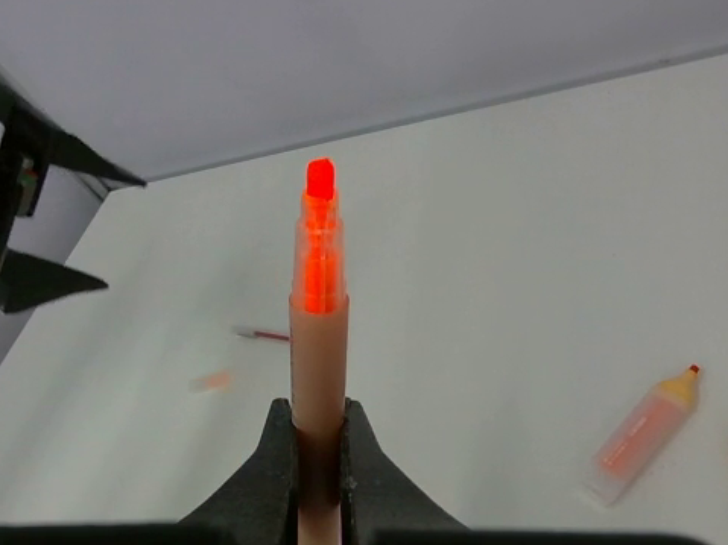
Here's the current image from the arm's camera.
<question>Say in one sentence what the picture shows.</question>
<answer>A dark gripper holds an upright marker with a bright orange-red tip above a white table, with another marker-like item with a yellow top lying to the right and a few small items to the left, while part of another dark gripper shows at the left edge.</answer>
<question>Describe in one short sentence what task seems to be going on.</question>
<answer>A gripper is holding up an orange-tipped marker, apparently picking or placing it over a white table.</answer>
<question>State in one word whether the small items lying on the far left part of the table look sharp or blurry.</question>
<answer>Blurry</answer>
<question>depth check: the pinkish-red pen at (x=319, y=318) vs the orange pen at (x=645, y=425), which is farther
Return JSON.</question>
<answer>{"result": "orange pen"}</answer>
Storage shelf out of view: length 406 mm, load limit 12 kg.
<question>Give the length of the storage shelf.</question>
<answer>The storage shelf is 406 mm long.</answer>
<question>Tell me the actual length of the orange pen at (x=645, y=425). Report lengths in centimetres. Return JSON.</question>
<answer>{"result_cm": 9.9}</answer>
